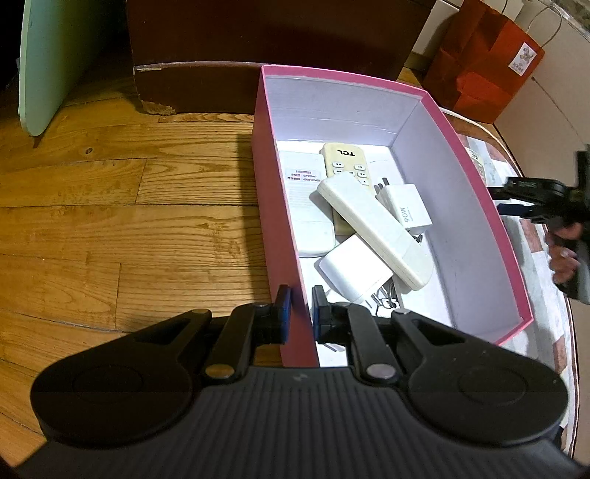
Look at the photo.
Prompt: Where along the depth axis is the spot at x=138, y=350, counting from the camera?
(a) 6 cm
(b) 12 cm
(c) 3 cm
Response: a

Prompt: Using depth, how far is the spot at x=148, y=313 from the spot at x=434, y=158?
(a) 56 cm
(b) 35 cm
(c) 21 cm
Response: b

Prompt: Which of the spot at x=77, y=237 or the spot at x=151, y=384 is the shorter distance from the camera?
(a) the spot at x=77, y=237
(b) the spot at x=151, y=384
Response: b

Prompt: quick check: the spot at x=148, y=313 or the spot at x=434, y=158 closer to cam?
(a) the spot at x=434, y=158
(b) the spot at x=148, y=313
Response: b

